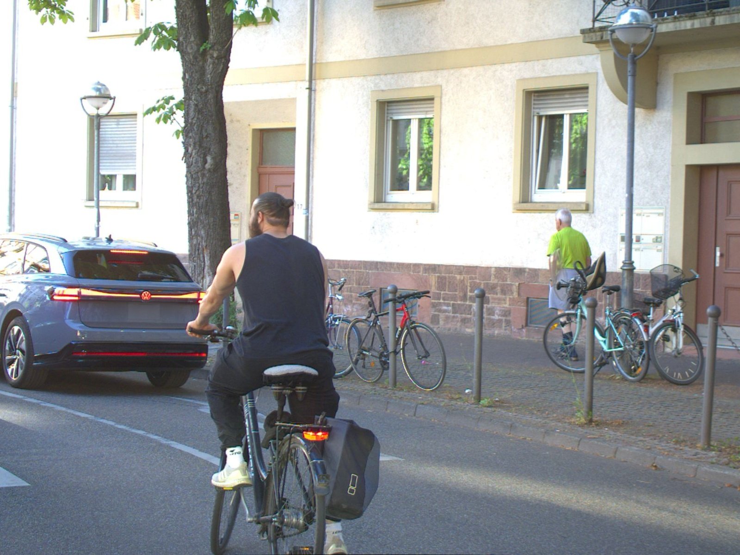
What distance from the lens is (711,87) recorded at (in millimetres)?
19149

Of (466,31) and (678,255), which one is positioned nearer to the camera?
(678,255)

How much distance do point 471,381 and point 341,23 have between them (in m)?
9.78

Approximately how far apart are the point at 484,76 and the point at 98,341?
30.5ft

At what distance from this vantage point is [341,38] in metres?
24.8

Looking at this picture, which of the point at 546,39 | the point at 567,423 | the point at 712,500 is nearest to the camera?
the point at 712,500

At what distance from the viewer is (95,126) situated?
2853cm

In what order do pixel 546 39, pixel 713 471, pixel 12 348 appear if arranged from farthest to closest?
pixel 546 39 > pixel 12 348 > pixel 713 471

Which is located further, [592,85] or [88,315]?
[592,85]

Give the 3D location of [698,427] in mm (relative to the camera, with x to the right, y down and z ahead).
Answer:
(2662, 1208, 12875)

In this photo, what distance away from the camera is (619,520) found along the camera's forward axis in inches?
358

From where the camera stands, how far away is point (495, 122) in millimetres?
22262

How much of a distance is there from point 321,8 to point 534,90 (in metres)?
4.84

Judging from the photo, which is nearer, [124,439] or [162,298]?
[124,439]

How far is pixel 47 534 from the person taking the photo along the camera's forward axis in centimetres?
823

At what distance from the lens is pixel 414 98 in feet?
77.3

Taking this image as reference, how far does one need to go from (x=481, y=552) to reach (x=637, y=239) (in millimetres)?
12645

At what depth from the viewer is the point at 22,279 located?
15943 millimetres

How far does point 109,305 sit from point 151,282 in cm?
47

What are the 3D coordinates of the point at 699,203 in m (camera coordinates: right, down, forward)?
(4.02, -0.90, 19.37)

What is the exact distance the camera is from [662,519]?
30.2 feet

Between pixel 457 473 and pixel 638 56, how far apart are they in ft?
32.4

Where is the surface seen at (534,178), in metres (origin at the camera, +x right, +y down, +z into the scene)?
(2.25, -1.35, 21.71)
